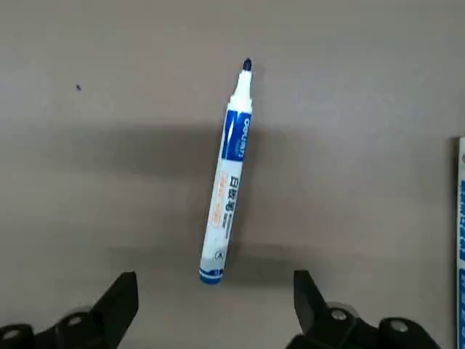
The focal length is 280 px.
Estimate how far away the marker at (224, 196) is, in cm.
16.8
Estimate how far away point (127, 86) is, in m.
0.175
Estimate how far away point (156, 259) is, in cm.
18.9
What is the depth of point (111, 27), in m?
0.170
